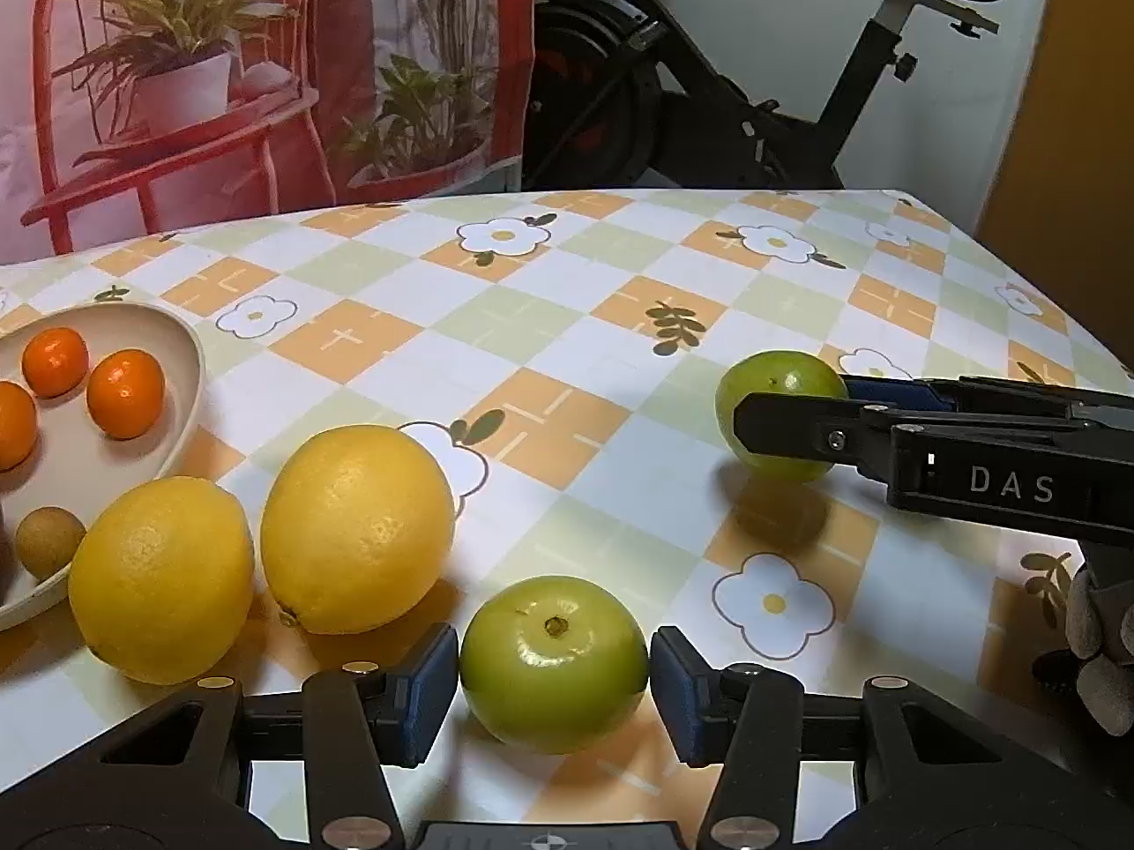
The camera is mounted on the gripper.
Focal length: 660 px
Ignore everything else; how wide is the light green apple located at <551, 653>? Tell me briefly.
Best guess: 1.7 in.

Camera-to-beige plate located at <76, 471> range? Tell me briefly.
8.8 in.

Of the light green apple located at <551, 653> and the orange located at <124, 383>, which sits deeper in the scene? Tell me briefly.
Looks like the orange.

